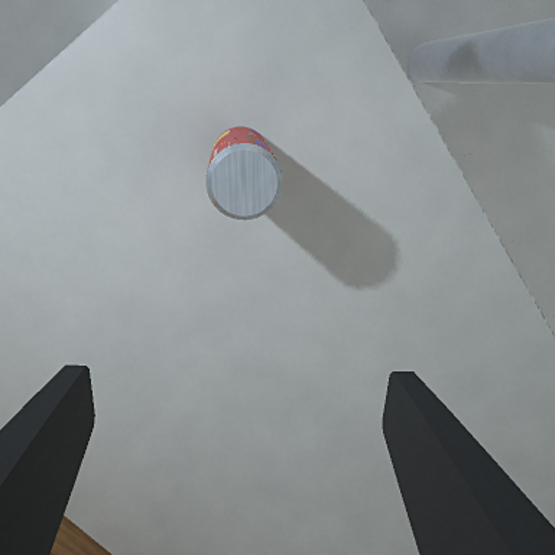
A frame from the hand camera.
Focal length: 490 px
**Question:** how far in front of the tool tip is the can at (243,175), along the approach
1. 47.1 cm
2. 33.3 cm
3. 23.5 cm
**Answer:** 3

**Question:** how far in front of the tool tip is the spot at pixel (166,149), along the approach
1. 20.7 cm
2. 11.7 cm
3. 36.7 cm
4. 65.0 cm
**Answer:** 3

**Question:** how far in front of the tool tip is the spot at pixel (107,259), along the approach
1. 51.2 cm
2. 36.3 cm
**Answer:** 2

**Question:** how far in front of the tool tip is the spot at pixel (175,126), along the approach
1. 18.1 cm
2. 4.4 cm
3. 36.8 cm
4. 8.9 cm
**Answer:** 3

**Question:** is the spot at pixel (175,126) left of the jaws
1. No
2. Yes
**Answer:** 2

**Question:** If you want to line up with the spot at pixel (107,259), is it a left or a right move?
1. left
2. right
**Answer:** 1

